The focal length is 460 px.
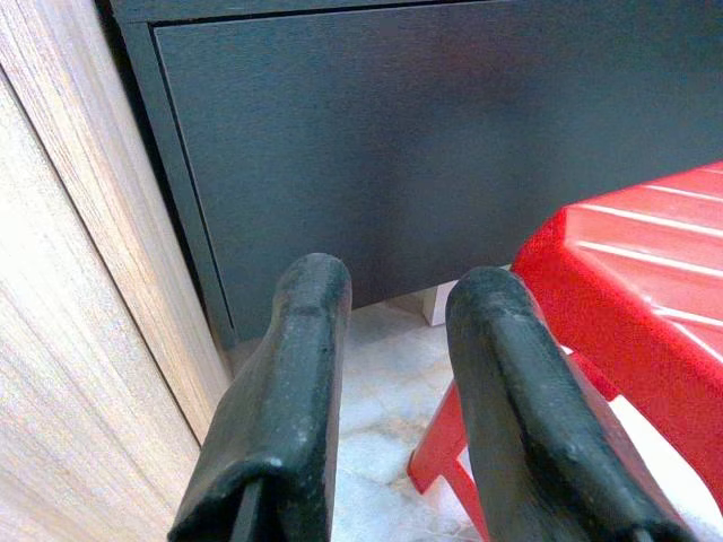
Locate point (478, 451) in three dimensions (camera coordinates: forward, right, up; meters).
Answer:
(0.081, 0.020, -0.032)

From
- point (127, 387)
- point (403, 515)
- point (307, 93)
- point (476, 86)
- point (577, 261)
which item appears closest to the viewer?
point (127, 387)

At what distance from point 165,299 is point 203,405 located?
0.314 feet

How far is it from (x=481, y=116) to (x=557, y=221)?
0.542 ft

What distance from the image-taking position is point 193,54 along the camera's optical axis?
1.037 ft

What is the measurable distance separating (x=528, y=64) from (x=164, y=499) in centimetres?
48.4

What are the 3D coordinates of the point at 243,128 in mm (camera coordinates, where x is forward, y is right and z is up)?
(363, -94, 109)

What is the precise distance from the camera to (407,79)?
39.2 centimetres

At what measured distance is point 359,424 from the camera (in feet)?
2.280

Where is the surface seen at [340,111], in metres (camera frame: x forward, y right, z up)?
(0.386, -0.020, 0.130)

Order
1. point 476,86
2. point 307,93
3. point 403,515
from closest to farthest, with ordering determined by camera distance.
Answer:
1. point 307,93
2. point 476,86
3. point 403,515

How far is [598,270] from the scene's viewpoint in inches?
11.43

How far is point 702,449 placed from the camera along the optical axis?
0.247 metres

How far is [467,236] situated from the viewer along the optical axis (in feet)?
1.821

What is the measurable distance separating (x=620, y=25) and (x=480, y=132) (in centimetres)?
16.6

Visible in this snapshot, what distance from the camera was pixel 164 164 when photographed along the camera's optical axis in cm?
35.5

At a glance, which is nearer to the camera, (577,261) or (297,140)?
(577,261)

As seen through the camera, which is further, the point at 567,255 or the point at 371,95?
the point at 371,95

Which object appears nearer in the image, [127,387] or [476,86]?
[127,387]

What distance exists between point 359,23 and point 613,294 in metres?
0.261

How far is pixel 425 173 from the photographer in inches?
18.35

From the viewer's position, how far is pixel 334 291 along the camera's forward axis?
3.52 inches

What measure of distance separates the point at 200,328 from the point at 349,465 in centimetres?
34.4
